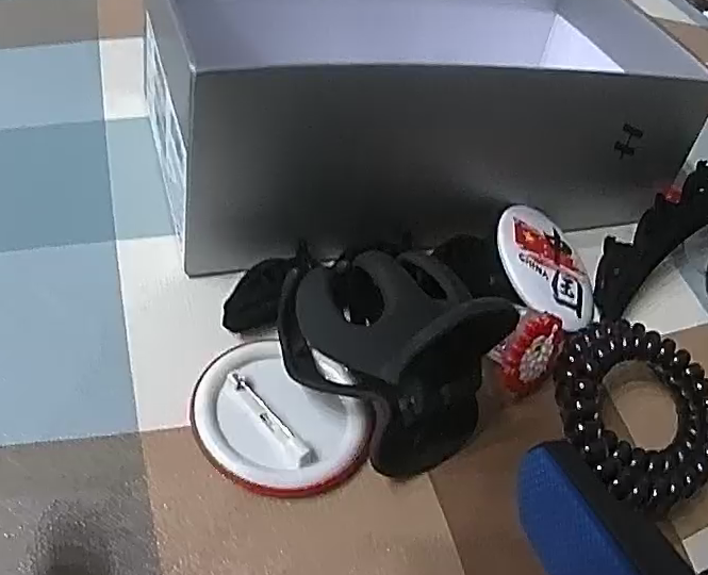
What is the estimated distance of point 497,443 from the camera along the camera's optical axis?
160 mm

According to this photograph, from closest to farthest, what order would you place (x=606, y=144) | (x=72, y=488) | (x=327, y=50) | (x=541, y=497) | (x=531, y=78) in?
1. (x=541, y=497)
2. (x=72, y=488)
3. (x=531, y=78)
4. (x=606, y=144)
5. (x=327, y=50)

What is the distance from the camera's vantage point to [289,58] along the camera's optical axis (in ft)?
0.778

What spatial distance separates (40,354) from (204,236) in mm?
52

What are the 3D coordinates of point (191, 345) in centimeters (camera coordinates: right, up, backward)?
(-4.1, -1.5, -16.0)

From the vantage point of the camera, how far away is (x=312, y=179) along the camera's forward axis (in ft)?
0.538

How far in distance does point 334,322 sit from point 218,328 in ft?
0.134

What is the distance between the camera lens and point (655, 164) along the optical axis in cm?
21.0

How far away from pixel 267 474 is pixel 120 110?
0.148 metres

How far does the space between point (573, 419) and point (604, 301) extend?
0.050 meters

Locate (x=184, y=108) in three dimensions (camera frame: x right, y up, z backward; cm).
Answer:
(-3.8, 4.1, -14.2)

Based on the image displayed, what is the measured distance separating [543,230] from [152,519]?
0.139 m

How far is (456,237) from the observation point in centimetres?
19.2

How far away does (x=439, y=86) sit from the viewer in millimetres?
156

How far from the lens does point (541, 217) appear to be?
0.202 m

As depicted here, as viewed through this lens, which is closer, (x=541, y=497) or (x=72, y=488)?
(x=541, y=497)

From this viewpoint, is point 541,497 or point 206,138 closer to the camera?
point 541,497

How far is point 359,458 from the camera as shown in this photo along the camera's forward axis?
0.149m

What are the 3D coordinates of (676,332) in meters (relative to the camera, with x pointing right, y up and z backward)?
(0.109, -0.016, -0.201)

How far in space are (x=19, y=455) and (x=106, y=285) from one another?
0.054 meters

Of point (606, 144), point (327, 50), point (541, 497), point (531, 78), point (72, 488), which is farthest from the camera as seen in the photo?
point (327, 50)

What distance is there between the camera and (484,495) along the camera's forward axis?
0.149 m

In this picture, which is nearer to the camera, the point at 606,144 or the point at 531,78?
the point at 531,78
